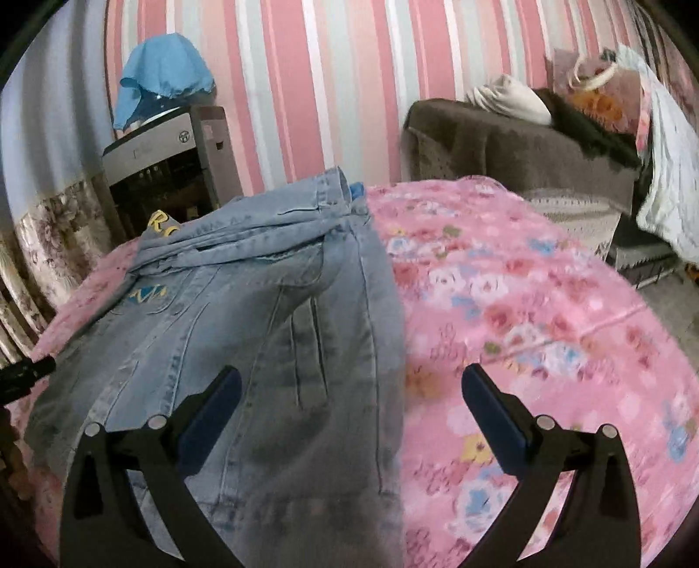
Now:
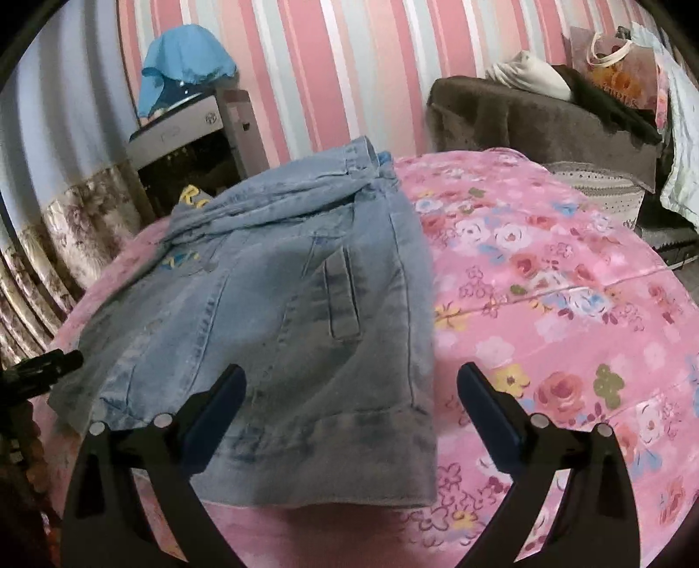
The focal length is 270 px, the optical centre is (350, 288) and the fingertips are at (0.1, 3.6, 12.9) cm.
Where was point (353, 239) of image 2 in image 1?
[322, 289]
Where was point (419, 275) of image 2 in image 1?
[389, 339]
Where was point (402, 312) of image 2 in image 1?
[370, 388]
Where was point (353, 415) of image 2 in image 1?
[323, 501]
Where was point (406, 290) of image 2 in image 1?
[375, 360]
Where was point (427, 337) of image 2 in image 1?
[396, 414]
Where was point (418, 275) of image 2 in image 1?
[388, 339]
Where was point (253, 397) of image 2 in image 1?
[225, 465]
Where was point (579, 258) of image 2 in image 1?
[556, 307]
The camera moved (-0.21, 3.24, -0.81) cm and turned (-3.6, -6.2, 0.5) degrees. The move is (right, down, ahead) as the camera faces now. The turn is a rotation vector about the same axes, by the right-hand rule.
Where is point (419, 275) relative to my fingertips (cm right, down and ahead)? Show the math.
In image 1: (389, 339)
Lens distortion: small
With the camera's turn undone = (389, 339) rotated by (3.6, 6.2, -0.5) degrees = (419, 322)
Parallax in y = 322 − 275 = 47 px
Pixels from centre = 322 − 288 = 34 px
Depth = (focal length × move down − pixels from centre × move ahead) ÷ parallax = (270 × 3.24 − 34 × (-0.81)) ÷ 47 = (874.8 − (-27.54)) ÷ 47 = 902.34 ÷ 47 = 19.2 cm
Right of the camera = (x − centre x) × depth ÷ focal length = (419 − 350) × 19.2 ÷ 270 = 4.9 cm
Down from the camera = (y − centre y) × depth ÷ focal length = (275 − 288) × 19.2 ÷ 270 = -0.9 cm
From the fingertips = (right, down, depth) − fingertips = (4.9, -0.9, 19.2) − (0.1, 3.6, 12.9) = (4.8, -4.5, 6.3) cm
Would the fingertips close on that exact spot? no
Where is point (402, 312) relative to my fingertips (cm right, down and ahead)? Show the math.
In image 1: (370, 388)
Lens distortion: too large to triangulate
Estimated depth ≈ 15.5 cm
Right of the camera = (x − centre x) × depth ÷ focal length = (402 − 350) × 15.5 ÷ 270 = 3.0 cm
Down from the camera = (y − centre y) × depth ÷ focal length = (312 − 288) × 15.5 ÷ 270 = 1.4 cm
From the fingertips = (right, down, depth) − fingertips = (3.0, 1.4, 15.5) − (0.1, 3.6, 12.9) = (2.9, -2.2, 2.6) cm
Would the fingertips close on that exact spot? no
